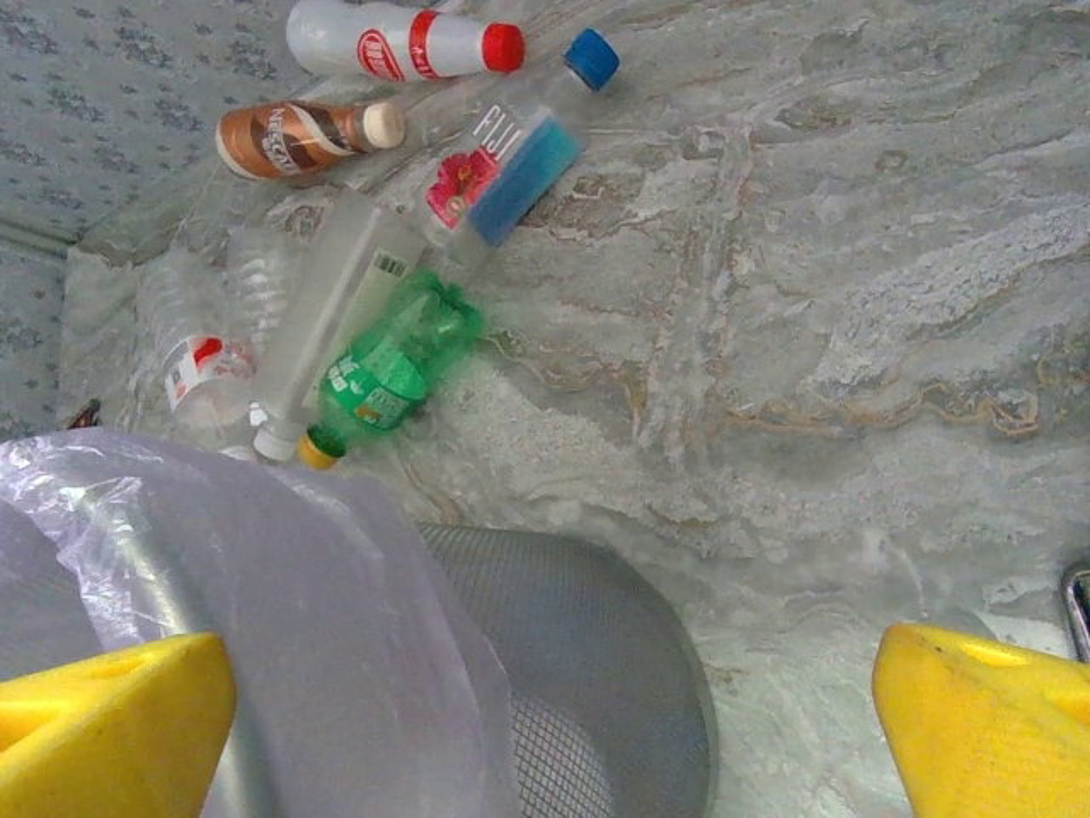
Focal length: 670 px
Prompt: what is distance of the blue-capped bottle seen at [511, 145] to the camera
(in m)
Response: 0.402 m

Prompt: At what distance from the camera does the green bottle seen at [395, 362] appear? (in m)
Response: 0.428 m

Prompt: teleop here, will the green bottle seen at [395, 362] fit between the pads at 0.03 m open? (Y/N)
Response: N

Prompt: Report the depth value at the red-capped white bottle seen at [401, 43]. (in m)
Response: 0.477 m

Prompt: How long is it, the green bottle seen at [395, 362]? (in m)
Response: 0.138 m

